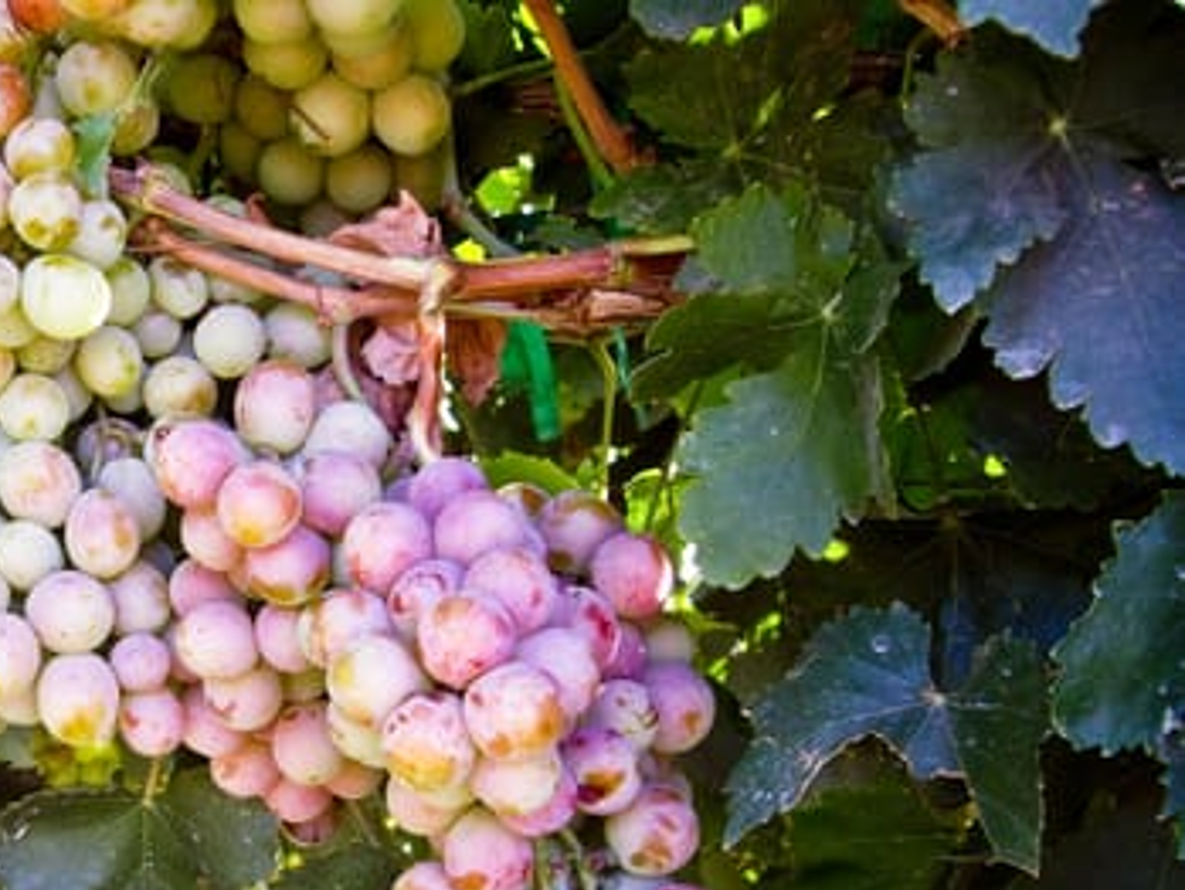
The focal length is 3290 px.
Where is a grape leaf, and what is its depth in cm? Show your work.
Position in the image: (904, 718)
Edges: (752, 715), (1044, 732)
Apparent span = √((1044 − 752)² + (732 − 715)²) = 292 px
Real span ≈ 6.3 cm
Depth = focal length × real span ÷ apparent span = 3290 × 6.3 ÷ 292 = 71.0 cm
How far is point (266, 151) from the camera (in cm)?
79.2
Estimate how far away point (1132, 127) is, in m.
0.70
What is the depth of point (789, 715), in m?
0.72
